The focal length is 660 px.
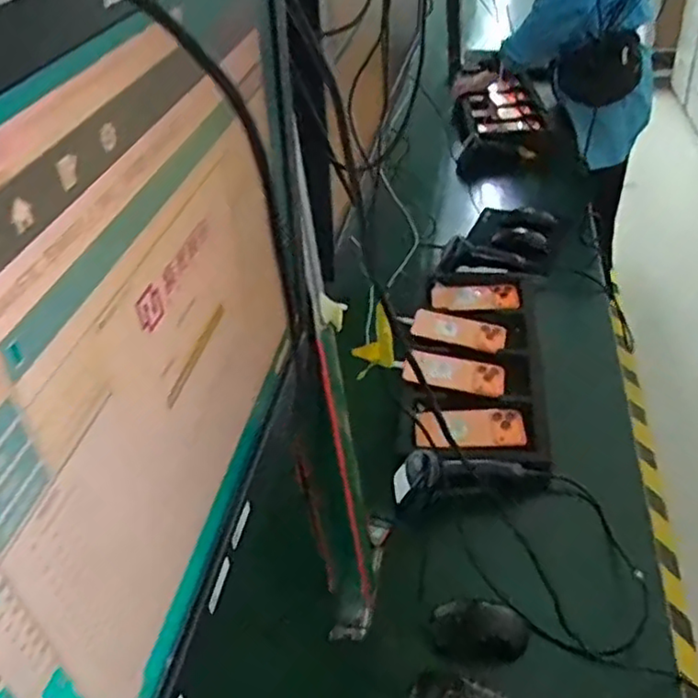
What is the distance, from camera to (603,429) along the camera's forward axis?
3.641 ft

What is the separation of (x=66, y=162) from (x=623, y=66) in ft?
5.45

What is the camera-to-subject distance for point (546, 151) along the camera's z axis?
66.98 inches

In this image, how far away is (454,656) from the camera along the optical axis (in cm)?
81.4

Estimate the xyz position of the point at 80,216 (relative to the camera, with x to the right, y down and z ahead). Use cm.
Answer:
(-8.6, -4.2, 21.1)

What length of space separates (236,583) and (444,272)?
0.76m

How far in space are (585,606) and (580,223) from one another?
35.78 inches

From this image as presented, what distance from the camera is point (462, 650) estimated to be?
0.81m

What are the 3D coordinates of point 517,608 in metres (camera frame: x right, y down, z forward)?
(0.204, 0.313, 0.798)

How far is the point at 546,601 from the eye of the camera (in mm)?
801

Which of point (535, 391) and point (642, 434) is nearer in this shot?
point (535, 391)

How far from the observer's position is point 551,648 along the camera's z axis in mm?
770

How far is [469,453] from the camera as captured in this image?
38.09 inches

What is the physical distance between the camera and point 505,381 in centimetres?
111.7

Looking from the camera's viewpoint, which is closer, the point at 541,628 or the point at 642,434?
the point at 541,628

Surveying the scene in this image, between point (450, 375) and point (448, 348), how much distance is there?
4.60 inches

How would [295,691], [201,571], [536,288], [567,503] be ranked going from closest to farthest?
[201,571] < [295,691] < [567,503] < [536,288]

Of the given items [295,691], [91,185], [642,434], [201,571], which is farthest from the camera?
[642,434]

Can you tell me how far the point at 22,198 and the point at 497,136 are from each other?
169.9 centimetres

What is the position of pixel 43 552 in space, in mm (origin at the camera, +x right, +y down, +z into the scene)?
(-97, 65, 211)

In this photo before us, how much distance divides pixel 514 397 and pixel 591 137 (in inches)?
37.04

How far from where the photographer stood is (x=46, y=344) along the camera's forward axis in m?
0.20
